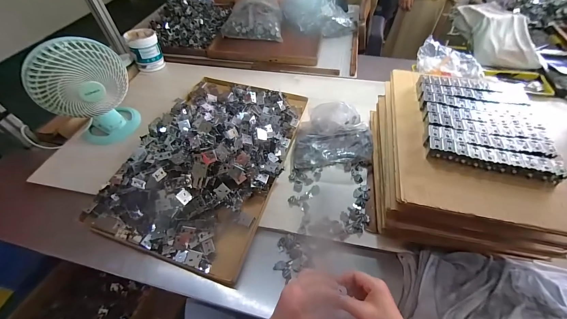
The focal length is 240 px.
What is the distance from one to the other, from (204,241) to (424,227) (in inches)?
18.06

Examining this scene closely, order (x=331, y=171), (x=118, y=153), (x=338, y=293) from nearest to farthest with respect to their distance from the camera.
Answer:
(x=338, y=293)
(x=331, y=171)
(x=118, y=153)

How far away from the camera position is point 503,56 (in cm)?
103.5

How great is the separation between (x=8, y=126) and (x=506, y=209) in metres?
1.349

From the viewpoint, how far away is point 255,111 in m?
0.712

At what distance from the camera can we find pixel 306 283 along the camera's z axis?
0.403 meters

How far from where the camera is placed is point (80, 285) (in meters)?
1.077

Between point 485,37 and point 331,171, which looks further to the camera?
point 485,37

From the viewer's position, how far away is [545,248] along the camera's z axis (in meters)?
0.444

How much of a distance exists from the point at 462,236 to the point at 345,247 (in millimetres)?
254

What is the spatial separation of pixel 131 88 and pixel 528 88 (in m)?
1.584

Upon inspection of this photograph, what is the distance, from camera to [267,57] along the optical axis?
45.90 inches

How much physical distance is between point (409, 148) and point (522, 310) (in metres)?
0.348

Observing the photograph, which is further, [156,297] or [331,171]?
[156,297]

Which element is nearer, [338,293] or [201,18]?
[338,293]

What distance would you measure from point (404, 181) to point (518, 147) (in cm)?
23.1

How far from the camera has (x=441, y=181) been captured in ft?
1.482

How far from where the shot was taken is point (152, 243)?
1.746 ft

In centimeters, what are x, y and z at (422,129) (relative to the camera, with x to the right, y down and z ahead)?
(30.6, -6.6, 53.5)

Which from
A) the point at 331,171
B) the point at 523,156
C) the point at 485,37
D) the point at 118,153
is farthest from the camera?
the point at 485,37

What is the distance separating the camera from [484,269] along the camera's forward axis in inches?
19.08

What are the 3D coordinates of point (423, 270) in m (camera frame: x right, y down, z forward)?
(0.303, 0.240, 0.528)

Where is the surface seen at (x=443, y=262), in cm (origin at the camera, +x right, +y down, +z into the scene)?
(33.3, 21.4, 50.6)
